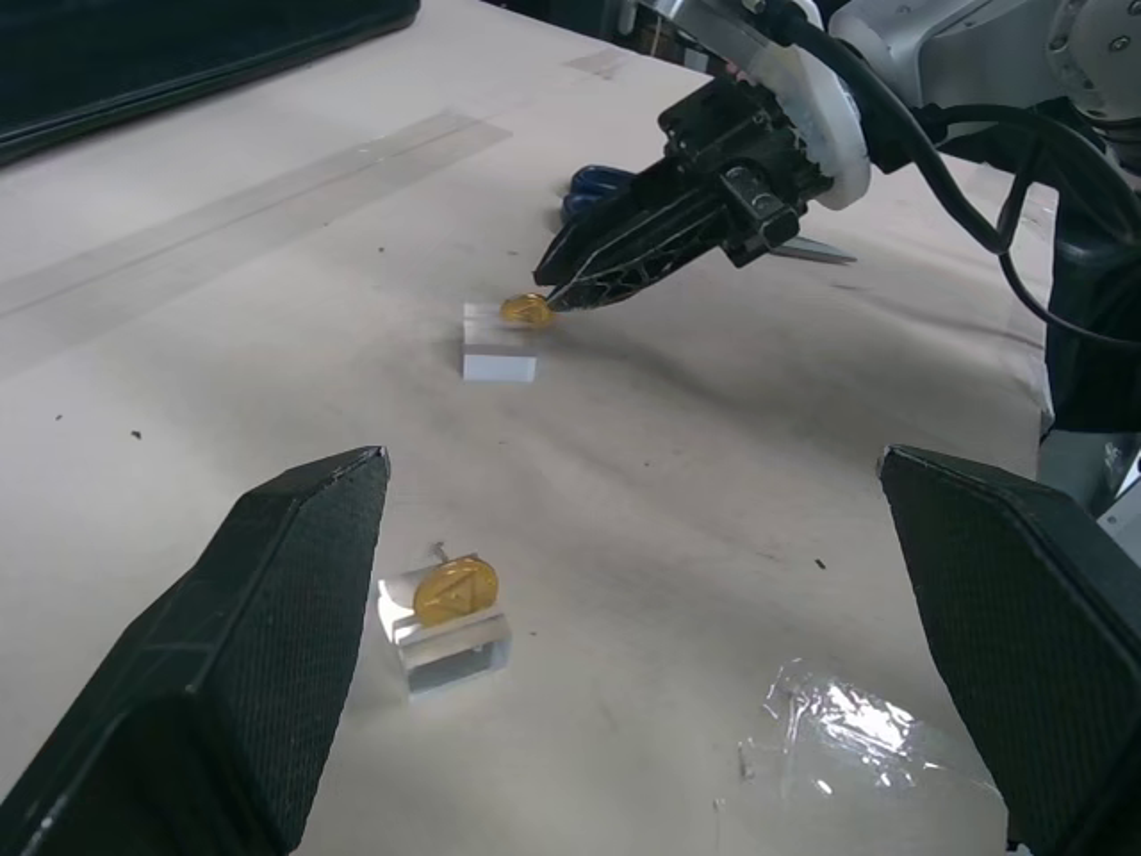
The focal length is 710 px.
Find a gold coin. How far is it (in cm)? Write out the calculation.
Position in the image: (460, 587)
Opposite edges: (413, 603), (496, 575)
Size in pixels = sqrt((496 - 413)**2 + (603 - 575)**2) = 88 px
Real size ~ 2.4 cm
Depth = focal length * real size / size in pixels = 710 * 2.4 / 88 = 19.4 cm
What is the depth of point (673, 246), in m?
0.254
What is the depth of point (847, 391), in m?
0.318
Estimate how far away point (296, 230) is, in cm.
35.0
